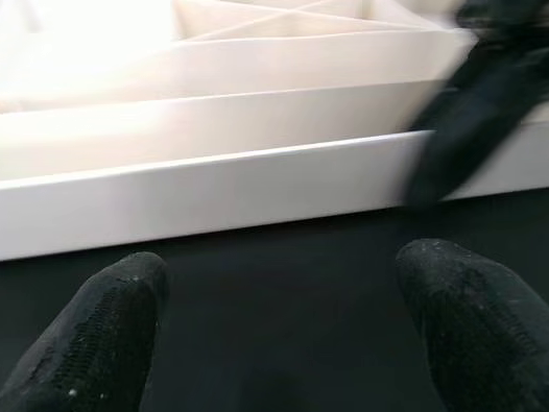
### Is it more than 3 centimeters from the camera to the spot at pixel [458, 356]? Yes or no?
yes

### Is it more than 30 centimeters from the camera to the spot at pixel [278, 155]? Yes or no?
no

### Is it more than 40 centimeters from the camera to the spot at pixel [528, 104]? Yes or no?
no

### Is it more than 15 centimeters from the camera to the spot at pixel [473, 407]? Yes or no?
no

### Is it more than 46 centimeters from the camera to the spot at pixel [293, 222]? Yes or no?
no

